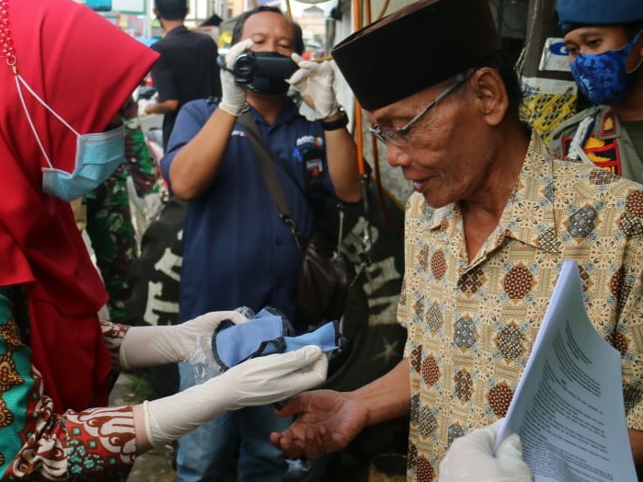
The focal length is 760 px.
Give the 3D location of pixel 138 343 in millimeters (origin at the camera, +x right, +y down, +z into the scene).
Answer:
(-557, 313, 2288)

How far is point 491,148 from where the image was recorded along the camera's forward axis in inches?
72.6

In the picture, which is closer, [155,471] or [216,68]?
[155,471]

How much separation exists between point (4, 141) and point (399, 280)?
2.46 metres

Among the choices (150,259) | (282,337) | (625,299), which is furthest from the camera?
(150,259)

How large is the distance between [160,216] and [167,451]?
4.44 feet

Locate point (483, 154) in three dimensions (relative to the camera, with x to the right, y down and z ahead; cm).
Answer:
(38, -20, 184)

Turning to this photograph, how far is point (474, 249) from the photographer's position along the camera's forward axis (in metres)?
1.89

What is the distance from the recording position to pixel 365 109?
194 centimetres

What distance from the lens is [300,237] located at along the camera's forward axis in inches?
125

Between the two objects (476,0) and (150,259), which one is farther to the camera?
(150,259)

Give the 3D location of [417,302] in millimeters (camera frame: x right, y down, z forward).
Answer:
(251, 162, 2046)

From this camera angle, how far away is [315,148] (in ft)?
10.9

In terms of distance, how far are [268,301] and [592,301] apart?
1667 millimetres

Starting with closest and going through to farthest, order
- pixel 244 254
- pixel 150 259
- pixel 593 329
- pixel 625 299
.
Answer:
1. pixel 593 329
2. pixel 625 299
3. pixel 244 254
4. pixel 150 259

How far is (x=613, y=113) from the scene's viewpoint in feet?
10.6

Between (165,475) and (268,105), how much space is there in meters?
2.08

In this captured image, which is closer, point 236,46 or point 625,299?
point 625,299

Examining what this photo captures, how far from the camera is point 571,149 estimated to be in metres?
3.27

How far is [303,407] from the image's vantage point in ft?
7.17

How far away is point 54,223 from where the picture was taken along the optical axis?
1.84 meters

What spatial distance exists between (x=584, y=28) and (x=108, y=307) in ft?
10.8

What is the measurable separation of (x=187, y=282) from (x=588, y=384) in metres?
2.14
